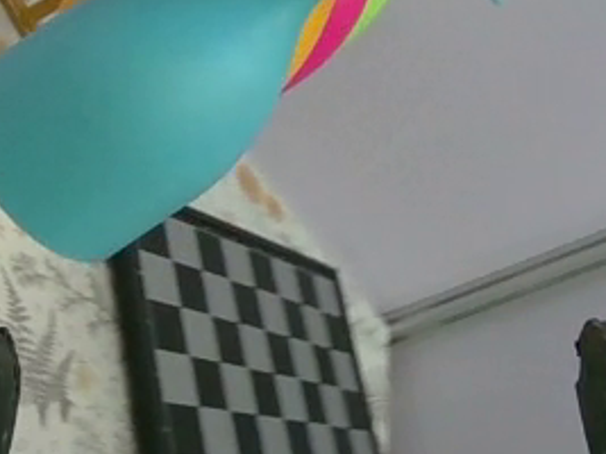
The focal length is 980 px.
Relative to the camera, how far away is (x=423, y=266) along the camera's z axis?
100.1cm

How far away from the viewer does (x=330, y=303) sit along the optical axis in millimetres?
895

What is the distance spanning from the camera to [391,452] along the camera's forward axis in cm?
94.3

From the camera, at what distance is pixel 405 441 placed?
3.105 feet

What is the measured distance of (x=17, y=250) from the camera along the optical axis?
1.936 ft

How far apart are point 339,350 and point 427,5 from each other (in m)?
0.31

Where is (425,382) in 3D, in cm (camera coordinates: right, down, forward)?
(12.2, 15.6, 98.7)

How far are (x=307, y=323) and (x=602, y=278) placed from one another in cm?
30.6

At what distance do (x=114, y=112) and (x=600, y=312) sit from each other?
0.71 m

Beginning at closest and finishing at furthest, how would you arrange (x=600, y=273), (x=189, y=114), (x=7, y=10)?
(x=189, y=114) → (x=7, y=10) → (x=600, y=273)

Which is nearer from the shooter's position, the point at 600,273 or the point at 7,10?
the point at 7,10

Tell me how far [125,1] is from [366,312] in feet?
2.38

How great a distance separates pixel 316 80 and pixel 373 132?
76 mm

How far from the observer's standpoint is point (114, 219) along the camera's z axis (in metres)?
0.33

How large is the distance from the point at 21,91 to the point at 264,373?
45.9cm

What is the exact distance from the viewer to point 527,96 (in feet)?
2.84

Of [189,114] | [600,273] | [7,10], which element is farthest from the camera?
[600,273]

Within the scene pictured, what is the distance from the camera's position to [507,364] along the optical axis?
94.1 centimetres

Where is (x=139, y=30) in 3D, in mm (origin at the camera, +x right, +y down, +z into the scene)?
(-51, -61, 307)

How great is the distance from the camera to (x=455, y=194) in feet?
3.08

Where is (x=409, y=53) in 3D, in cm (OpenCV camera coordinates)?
(9.1, -14.9, 84.4)
